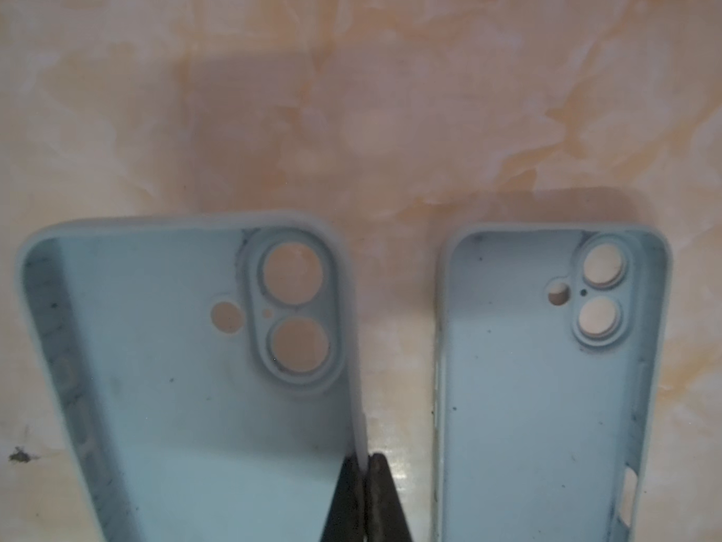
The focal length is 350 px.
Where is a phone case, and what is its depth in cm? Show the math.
Pixel: (544, 387)
Edge pixels: (436, 409), (649, 417)
Size in pixels = sqrt((649 - 436)^2 + (417 - 409)^2) = 213 px
Actual size ≈ 7.8 cm
Distance from the camera = focal length * actual size / size in pixels = 350 * 7.8 / 213 = 12.8 cm
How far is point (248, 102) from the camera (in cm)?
11.5
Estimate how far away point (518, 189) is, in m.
0.12
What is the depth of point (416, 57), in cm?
11.3
